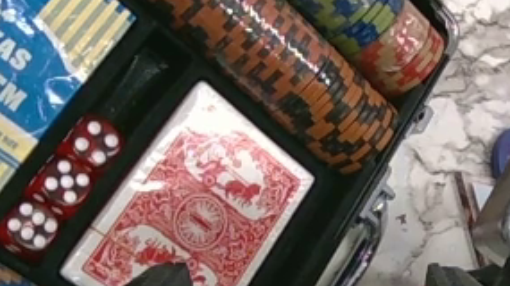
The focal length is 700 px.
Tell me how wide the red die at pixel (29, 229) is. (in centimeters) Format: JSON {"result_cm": 1.7}
